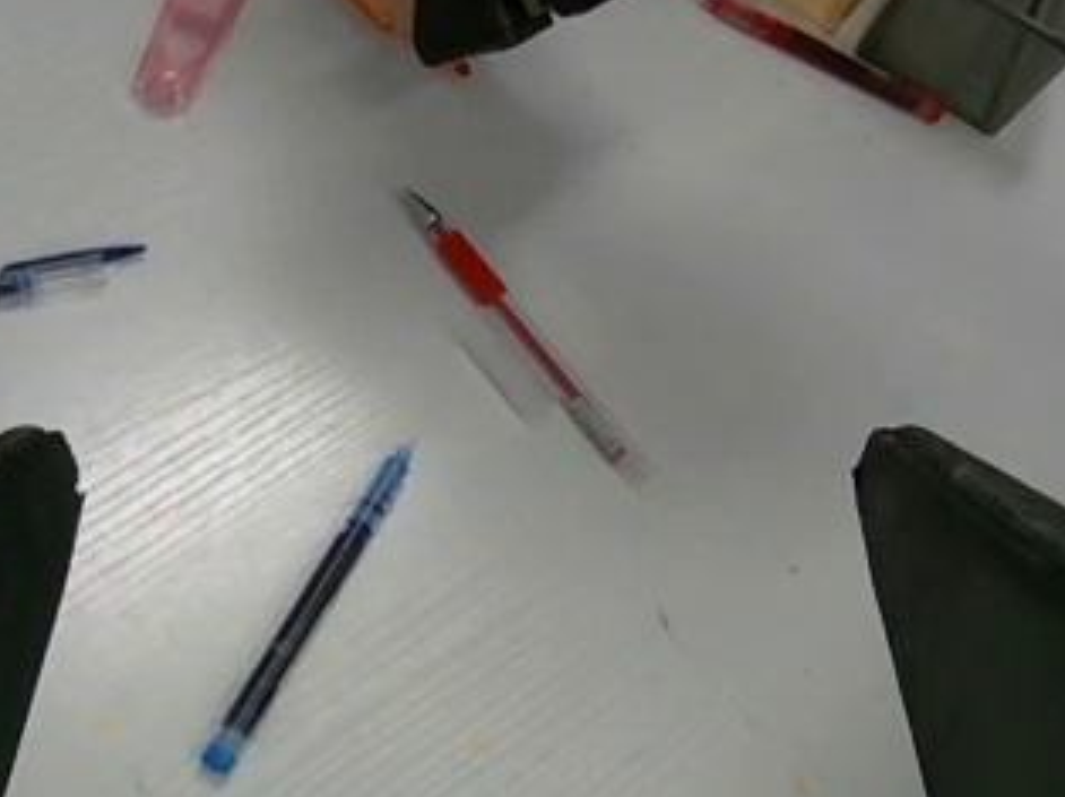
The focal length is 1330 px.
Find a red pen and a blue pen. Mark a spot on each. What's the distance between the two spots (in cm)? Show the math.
Red pen: at (479, 279), depth ≈ 47.1 cm
Blue pen: at (337, 568), depth ≈ 41.1 cm
Offset across the image ≈ 10.0 cm
Depth offset = 47.1 − 41.1 = 6.0 cm
Distance = √(offset across the image² + depth offset²) = √(10.0² + 6.0²) = 11.7 cm
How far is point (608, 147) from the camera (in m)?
0.524
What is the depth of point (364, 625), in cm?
40.9
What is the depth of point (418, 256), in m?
0.476
